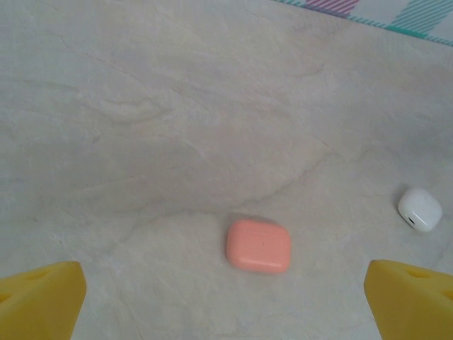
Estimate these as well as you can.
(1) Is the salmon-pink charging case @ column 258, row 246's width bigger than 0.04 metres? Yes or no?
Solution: yes
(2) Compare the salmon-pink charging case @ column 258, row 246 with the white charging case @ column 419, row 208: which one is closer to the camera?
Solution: the salmon-pink charging case
